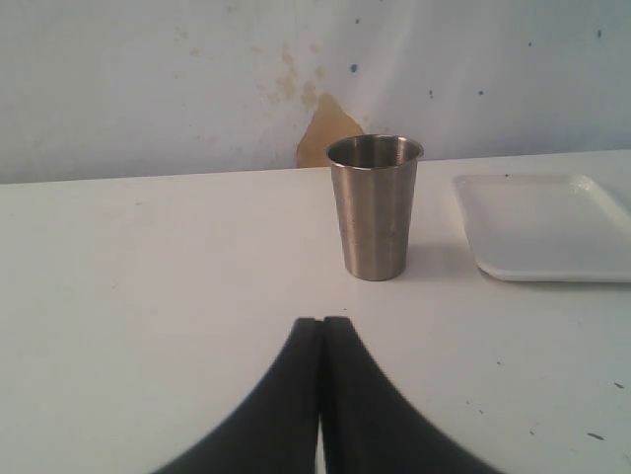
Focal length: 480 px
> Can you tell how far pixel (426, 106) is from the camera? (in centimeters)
~73.9 cm.
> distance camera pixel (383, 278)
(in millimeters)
~469 mm.
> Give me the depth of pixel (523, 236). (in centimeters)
~52.7 cm.
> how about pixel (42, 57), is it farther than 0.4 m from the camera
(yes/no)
Yes.
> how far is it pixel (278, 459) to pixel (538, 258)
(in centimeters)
~48.3 cm.
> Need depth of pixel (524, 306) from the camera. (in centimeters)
~42.6 cm.
